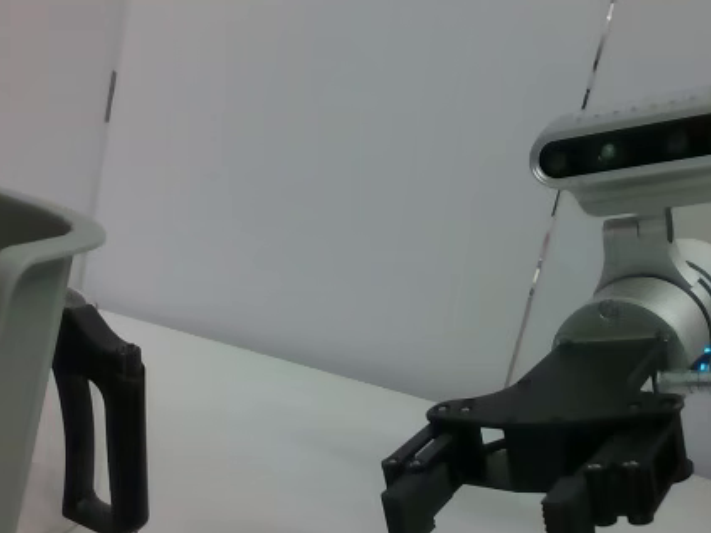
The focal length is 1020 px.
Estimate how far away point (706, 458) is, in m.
0.85
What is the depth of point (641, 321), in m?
0.43
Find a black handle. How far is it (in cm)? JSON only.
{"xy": [89, 355], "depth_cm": 46.5}
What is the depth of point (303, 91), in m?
0.86
